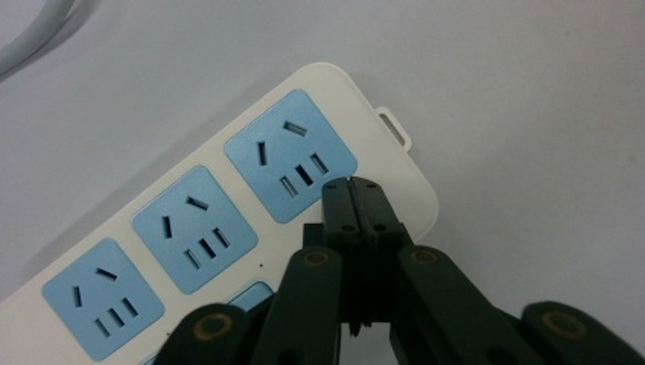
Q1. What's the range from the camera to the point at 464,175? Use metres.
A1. ~0.138 metres

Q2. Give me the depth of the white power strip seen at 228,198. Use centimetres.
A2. ~11.3 centimetres

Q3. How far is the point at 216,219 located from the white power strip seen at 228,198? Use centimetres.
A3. ~0.9 centimetres

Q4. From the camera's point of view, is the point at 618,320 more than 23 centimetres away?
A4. nope

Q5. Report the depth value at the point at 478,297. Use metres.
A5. ~0.060 metres

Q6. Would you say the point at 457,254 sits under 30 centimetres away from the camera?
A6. yep

